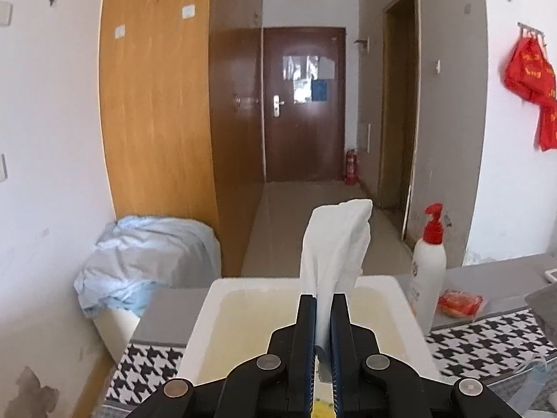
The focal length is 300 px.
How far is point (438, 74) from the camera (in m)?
1.598
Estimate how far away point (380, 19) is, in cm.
245.2
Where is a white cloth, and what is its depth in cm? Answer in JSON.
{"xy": [336, 247], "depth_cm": 13.8}
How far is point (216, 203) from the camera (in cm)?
137.2
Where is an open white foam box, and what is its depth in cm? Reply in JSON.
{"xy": [202, 320], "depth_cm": 22.7}
